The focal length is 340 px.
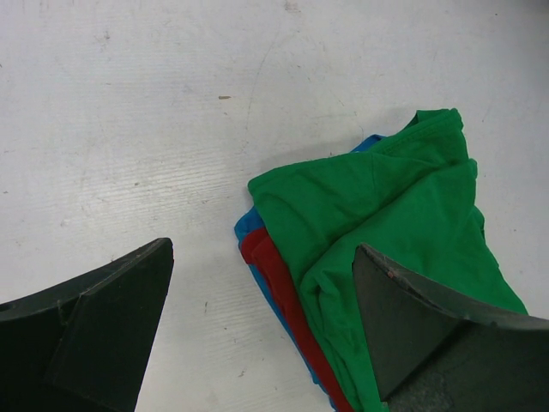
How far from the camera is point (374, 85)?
15.24 inches

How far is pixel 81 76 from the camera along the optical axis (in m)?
0.314

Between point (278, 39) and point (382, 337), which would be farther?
point (278, 39)

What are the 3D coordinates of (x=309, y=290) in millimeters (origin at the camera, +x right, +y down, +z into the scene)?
(30, 67, 279)

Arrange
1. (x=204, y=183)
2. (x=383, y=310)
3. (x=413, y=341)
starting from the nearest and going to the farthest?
(x=413, y=341)
(x=383, y=310)
(x=204, y=183)

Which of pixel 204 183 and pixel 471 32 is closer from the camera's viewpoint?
pixel 204 183

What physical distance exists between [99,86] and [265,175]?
0.592 ft

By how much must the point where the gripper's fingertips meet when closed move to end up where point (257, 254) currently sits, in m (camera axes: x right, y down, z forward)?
(-0.008, 0.022, 0.144)

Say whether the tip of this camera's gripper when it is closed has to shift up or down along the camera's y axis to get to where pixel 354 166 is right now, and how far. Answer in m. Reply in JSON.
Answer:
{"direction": "up", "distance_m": 0.054}

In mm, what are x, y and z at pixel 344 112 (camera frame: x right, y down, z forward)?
(80, -109, 377)

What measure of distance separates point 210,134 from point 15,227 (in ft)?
0.639

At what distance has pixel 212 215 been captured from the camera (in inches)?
13.25

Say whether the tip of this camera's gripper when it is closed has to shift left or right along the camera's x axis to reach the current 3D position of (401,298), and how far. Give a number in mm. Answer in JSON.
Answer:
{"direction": "right", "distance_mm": 40}

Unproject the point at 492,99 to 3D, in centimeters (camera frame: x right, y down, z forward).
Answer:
(28.2, -14.1, 42.6)

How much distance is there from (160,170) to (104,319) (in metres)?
0.254

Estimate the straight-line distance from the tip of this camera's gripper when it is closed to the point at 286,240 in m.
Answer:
0.144

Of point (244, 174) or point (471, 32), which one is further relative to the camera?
point (471, 32)

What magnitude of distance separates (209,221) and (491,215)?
1.129 feet

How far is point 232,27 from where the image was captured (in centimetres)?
35.1

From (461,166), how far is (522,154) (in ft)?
0.692

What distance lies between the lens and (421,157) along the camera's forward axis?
0.304 metres

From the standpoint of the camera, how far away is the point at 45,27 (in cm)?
30.9

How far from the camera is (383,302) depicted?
0.351 ft

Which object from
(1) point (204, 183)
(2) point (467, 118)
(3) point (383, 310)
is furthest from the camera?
(2) point (467, 118)

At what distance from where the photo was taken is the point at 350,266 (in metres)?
0.270

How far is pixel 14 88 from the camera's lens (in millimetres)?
301

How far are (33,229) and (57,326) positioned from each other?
0.283 m
